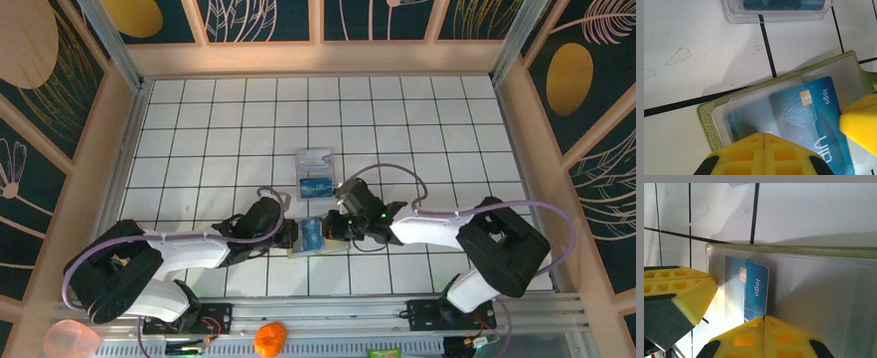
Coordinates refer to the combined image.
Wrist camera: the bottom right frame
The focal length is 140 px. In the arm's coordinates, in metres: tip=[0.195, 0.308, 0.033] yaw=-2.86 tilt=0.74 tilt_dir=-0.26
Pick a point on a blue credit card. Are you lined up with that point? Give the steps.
Blue credit card: at (753, 289)
Going straight down, the gripper lands at: (778, 315)
Error right in the image ~ -0.017 m
Error up in the image ~ 0.021 m
Image right, in the arm's axes = (cos(yaw), sin(yaw)) = (cos(-2.86), sin(-2.86)) = (-0.961, -0.278)
Image up, in the arm's axes = (-sin(yaw), cos(yaw)) = (0.278, -0.961)
Move = error right * image right + error up * image up = -0.017 * (-0.961, -0.278) + 0.021 * (0.278, -0.961) = (0.022, -0.015) m
Goal = tip + move = (0.195, 0.308) + (0.022, -0.015) = (0.217, 0.293) m
Distance to move = sqrt(0.022**2 + (-0.015)**2) = 0.027 m
Lined up (within 0.02 m)? 0.027 >= 0.02, so no
